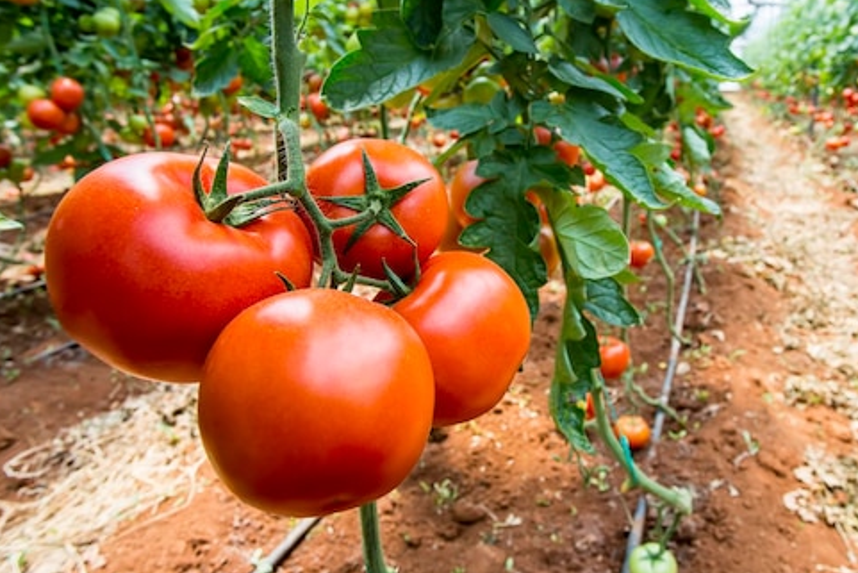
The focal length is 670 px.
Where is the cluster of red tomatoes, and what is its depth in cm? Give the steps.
Location: (275, 340)
Edges: (50, 236), (507, 386)
Size in the image = √((507 - 50)² + (386 - 236)²) = 481 px
Real size ≈ 14.5 cm
Distance = focal length × real size / size in the image = 670 × 14.5 / 481 = 20.2 cm
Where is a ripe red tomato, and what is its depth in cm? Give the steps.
Location: (163, 263)
Edges: (49, 277), (309, 249)
Size in the image = √((309 - 49)² + (277 - 249)²) = 262 px
Real size ≈ 7.9 cm
Distance = focal length × real size / size in the image = 670 × 7.9 / 262 = 20.2 cm
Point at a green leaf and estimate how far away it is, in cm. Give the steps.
Location: (391, 63)
Edges: (325, 90), (471, 33)
Size in the image = √((471 - 325)² + (90 - 33)²) = 157 px
Real size ≈ 6.7 cm
Distance = focal length × real size / size in the image = 670 × 6.7 / 157 = 28.6 cm
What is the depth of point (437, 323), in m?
0.232
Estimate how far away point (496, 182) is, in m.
0.325
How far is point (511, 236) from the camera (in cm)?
31.5
